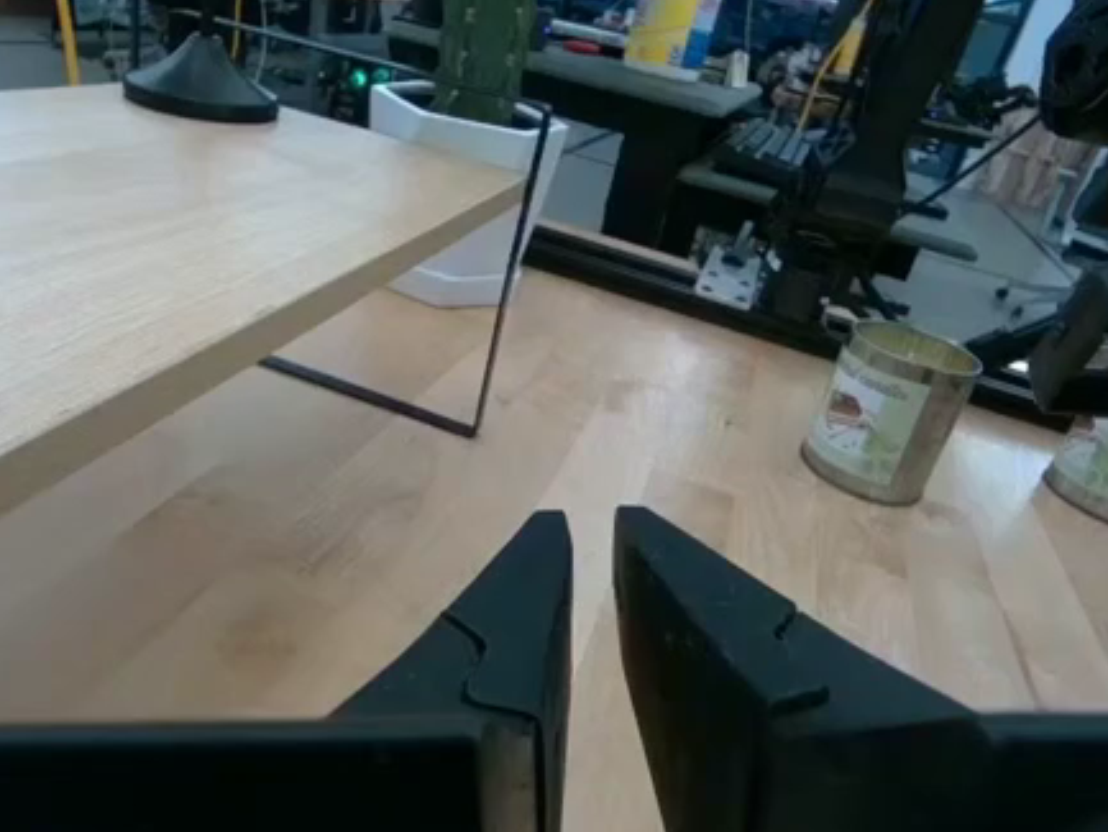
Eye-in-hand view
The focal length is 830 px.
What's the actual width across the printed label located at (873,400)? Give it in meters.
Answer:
Measured across, the printed label located at (873,400) comes to 0.051 m.
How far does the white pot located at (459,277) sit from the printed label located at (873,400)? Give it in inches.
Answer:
A string stretched from the printed label located at (873,400) to the white pot located at (459,277) would measure 11.8 in.
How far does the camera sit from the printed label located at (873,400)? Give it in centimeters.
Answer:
The range from the camera to the printed label located at (873,400) is 47.4 cm.
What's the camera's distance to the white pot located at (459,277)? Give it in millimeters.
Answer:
The estimated depth of the white pot located at (459,277) from the camera is 619 mm.
